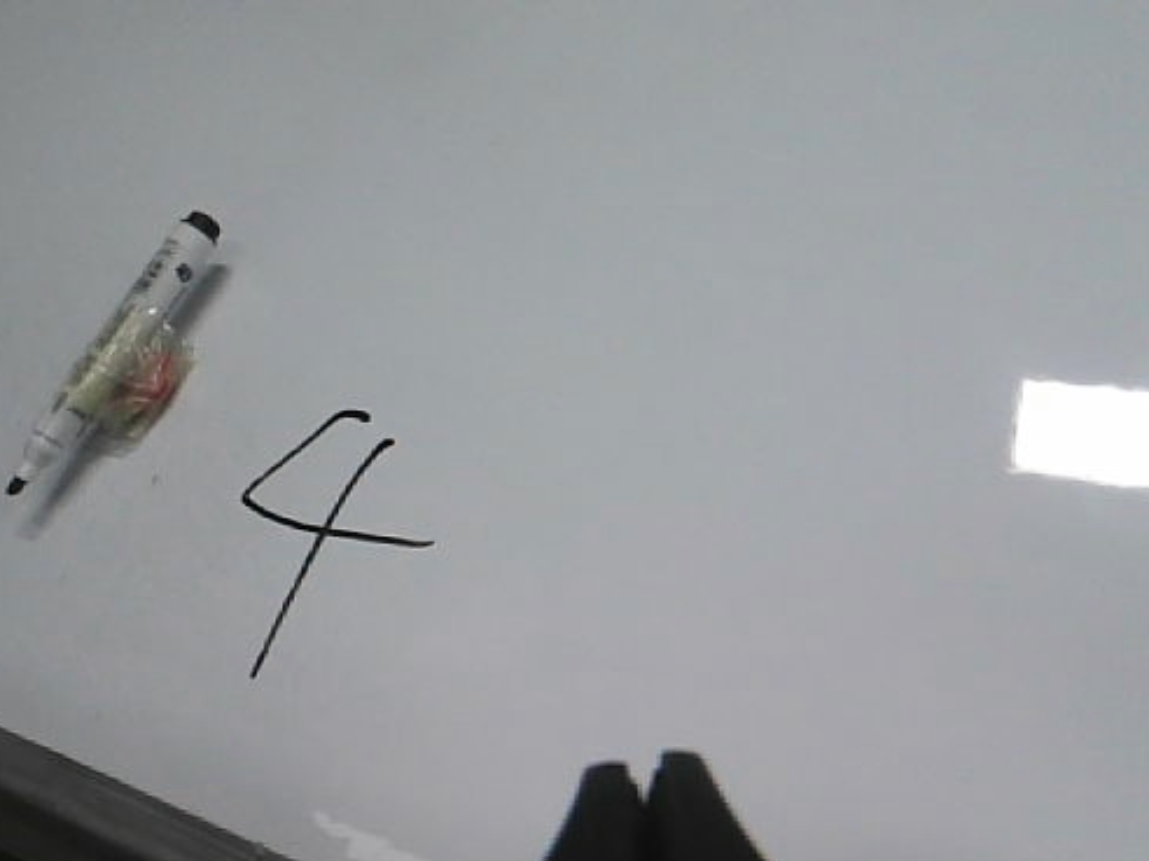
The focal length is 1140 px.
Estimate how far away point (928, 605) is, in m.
0.316
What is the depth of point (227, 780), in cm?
37.4
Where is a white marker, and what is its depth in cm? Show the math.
Location: (173, 269)
Endpoints: (16, 493), (211, 217)
Span in pixels = √((211 - 16)² + (493 - 217)²) = 338 px
Actual span ≈ 13.5 cm
Depth = focal length × actual span / span in pixels = 1140 × 13.5 / 338 = 45.5 cm
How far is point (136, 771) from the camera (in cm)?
38.8
